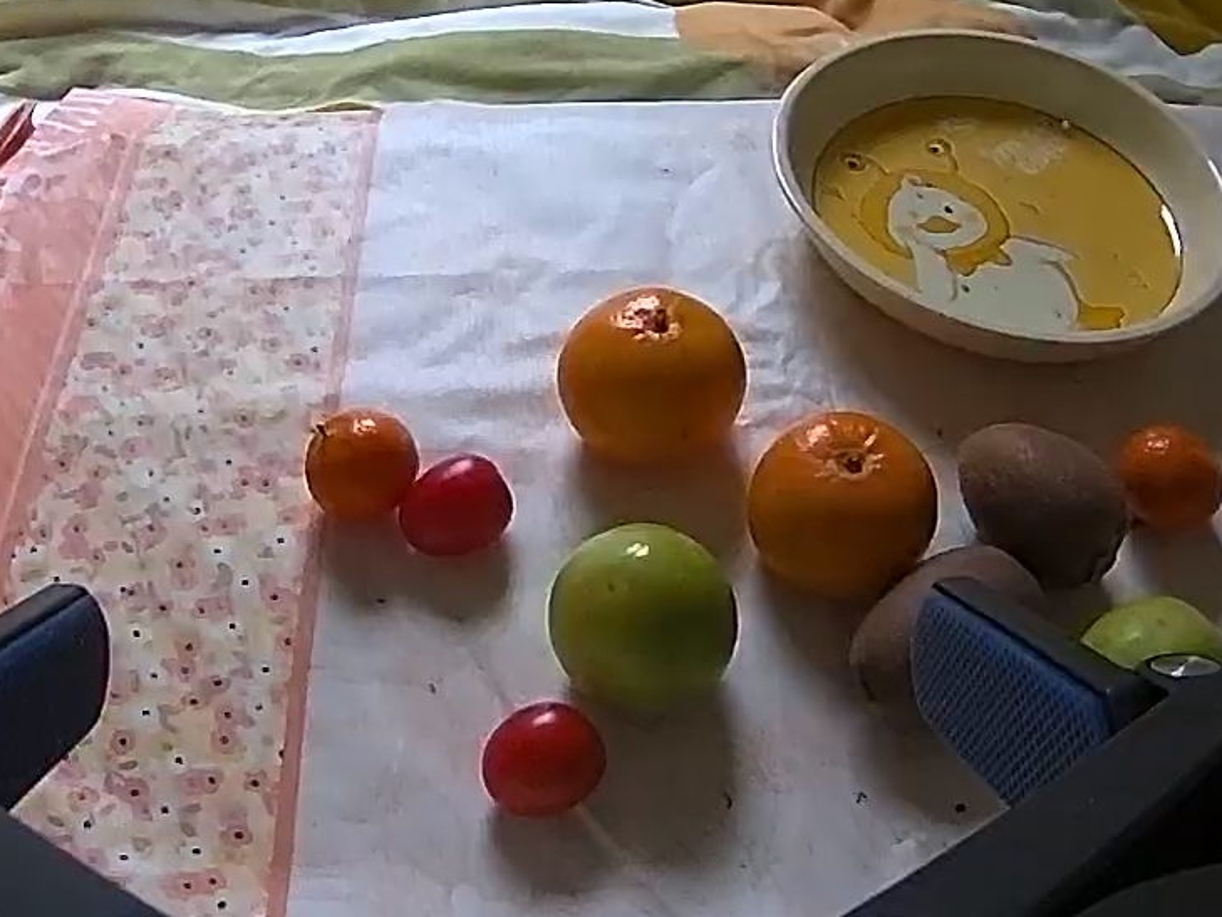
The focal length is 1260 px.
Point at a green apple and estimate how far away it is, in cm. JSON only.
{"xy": [634, 602], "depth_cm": 32.8}
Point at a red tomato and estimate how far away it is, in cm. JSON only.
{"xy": [542, 761], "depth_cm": 31.8}
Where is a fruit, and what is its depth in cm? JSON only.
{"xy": [654, 361], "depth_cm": 38.9}
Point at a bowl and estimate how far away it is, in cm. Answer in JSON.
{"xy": [914, 66], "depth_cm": 53.8}
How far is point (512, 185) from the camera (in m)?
0.523
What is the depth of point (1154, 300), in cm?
44.9
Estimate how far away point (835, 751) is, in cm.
33.7
